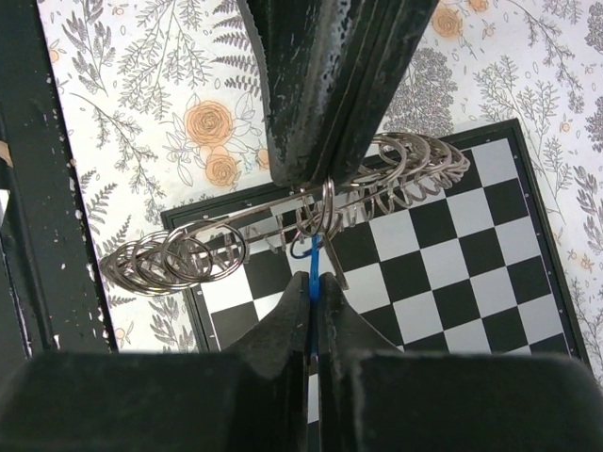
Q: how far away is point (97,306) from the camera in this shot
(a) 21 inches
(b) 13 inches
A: b
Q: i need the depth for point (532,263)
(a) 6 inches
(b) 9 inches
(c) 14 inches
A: c
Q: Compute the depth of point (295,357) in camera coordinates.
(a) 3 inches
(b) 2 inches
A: a
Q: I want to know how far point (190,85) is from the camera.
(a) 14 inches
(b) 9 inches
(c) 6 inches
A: a
